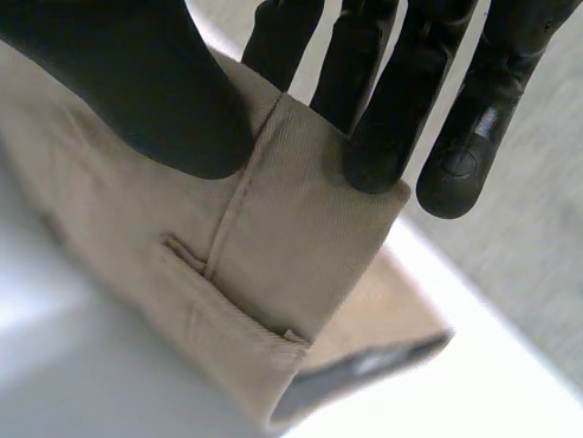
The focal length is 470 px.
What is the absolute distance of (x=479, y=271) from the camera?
63.4 centimetres

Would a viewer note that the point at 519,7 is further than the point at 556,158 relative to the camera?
No

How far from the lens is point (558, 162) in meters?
0.569

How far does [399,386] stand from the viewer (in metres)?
0.333

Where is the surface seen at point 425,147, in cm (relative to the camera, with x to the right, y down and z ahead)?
(18.5, -9.9, 63.7)

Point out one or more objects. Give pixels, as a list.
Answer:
- shorts (273, 269)

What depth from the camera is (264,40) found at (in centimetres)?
14.9

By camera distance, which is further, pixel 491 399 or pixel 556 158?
pixel 556 158

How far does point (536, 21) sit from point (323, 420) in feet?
0.750

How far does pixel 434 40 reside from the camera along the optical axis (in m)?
0.117

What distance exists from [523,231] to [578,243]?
0.066 metres

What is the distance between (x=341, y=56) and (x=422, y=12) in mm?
32

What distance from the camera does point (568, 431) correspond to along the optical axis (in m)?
0.483

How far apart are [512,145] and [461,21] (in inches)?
21.05

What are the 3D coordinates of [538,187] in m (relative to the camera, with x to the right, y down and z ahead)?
(0.317, -0.040, 0.584)

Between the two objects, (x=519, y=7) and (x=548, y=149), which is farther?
(x=548, y=149)

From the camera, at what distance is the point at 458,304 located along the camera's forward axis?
0.547 metres

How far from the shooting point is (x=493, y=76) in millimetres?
110
